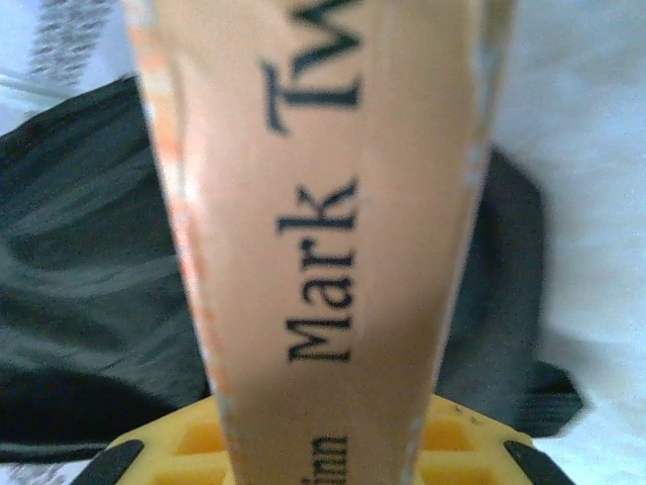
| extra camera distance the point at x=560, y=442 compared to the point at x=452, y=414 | 18.2 cm. |
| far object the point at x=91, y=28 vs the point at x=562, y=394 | The point at x=91, y=28. |
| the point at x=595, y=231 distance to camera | 24.5 cm. |
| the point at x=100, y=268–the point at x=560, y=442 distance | 29.8 cm. |
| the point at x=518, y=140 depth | 28.2 cm. |
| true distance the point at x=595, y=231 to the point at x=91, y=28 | 64.1 cm. |
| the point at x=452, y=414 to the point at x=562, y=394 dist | 20.8 cm. |
